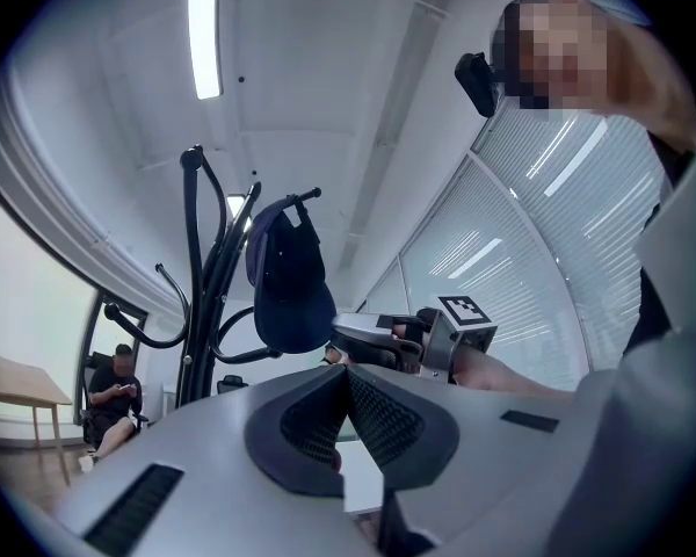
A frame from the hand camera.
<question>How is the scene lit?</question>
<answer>Brightly, by ceiling strip lights</answer>
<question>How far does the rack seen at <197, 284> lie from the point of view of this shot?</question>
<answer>0.6 ft.</answer>
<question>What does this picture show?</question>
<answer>A wide-angle view from a gripper in a bright office-like room, with a dark cap hanging on a black coat stand, a person close by on the right and another person seated in the background.</answer>
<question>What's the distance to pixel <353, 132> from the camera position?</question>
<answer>5.4 ft.</answer>
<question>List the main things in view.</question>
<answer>Coat stand, dark cap, gripper jaws, square black-and-white marker, wooden table, two people, window blinds, ceiling lights</answer>
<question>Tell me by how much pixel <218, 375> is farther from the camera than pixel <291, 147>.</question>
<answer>2.7 ft.</answer>
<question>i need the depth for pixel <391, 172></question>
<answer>6.6 ft.</answer>
